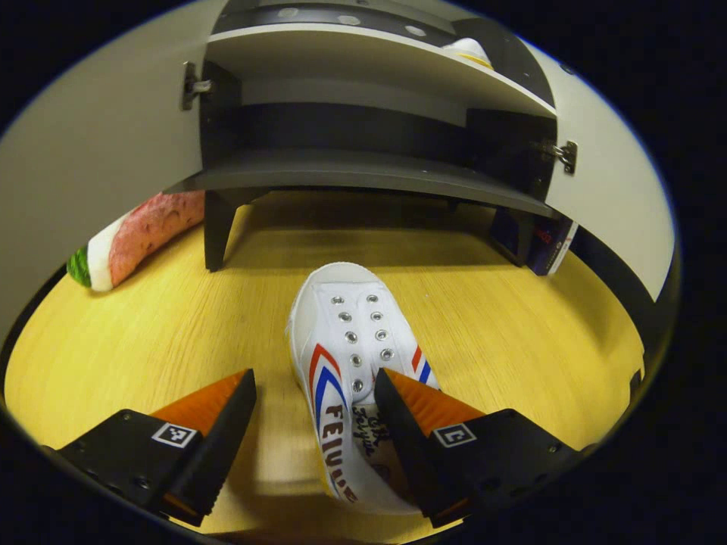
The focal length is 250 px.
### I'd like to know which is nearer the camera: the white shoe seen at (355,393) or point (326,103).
The white shoe seen at (355,393).

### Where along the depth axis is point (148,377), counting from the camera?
12.9 cm.

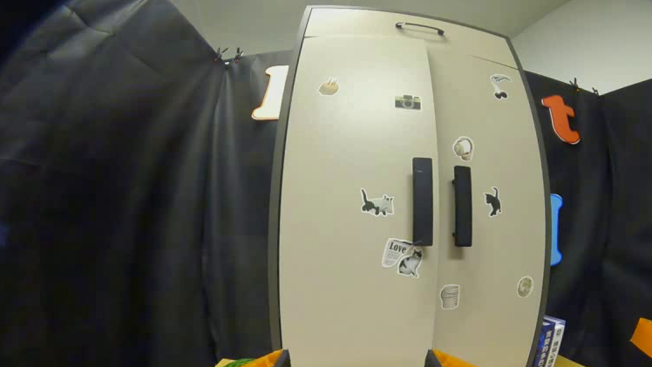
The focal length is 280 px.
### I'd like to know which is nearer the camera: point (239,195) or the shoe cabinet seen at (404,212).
The shoe cabinet seen at (404,212).

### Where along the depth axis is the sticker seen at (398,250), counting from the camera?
40.4 cm.

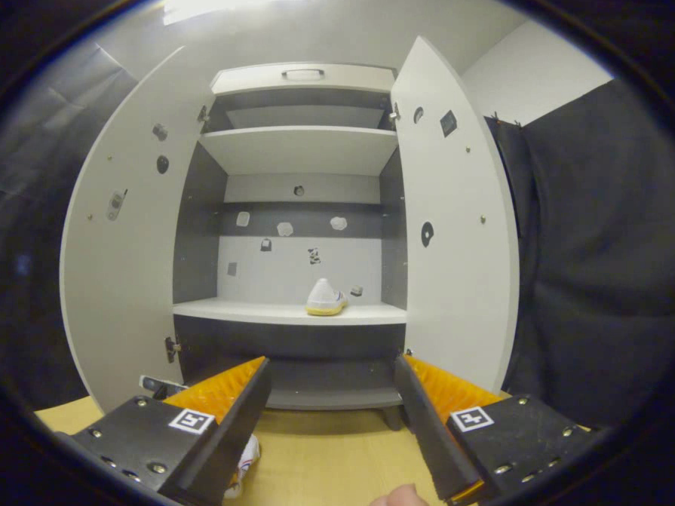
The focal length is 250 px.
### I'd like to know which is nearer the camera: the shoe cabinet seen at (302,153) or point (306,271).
The shoe cabinet seen at (302,153).

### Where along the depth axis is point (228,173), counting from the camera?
71.2 cm.

